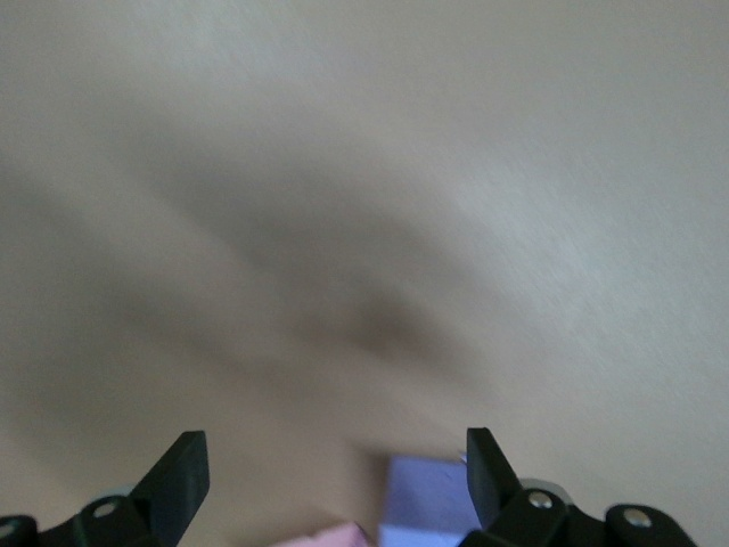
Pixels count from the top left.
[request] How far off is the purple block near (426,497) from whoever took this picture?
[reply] Somewhere near 20.5 centimetres.
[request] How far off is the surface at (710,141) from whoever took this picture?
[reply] Somewhere near 19.9 centimetres.
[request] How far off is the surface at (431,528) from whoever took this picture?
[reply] Somewhere near 18.4 centimetres.
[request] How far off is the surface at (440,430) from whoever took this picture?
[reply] Somewhere near 23.5 centimetres.
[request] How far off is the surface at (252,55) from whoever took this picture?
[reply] Somewhere near 23.1 centimetres.
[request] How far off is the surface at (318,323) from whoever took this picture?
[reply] Somewhere near 24.0 centimetres.
